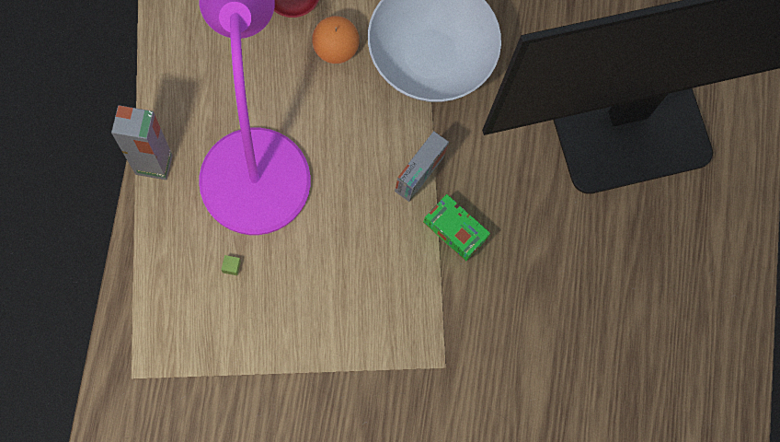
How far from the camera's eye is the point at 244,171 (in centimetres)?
159.0

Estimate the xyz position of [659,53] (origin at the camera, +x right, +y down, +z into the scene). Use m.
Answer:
(0.329, -0.203, 1.345)

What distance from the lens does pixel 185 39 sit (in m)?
1.655

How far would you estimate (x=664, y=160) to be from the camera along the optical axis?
164.0cm

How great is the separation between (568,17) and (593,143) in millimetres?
208

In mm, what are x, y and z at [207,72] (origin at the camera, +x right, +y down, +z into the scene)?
(-272, -221, 1644)

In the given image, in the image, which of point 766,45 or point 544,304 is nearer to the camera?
point 766,45

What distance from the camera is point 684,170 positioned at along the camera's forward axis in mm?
1639

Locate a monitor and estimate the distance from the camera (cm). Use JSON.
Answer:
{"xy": [635, 79], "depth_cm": 142.0}

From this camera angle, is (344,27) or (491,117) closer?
(491,117)

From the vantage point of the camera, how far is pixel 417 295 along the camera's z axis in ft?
5.172

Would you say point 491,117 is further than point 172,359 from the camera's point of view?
No

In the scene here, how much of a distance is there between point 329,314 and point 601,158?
0.462m

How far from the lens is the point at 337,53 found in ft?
5.280

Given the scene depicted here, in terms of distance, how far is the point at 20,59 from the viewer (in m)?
2.320

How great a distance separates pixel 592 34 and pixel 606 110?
446mm

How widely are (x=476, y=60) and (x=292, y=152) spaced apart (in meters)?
0.310

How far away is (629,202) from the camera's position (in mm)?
1631
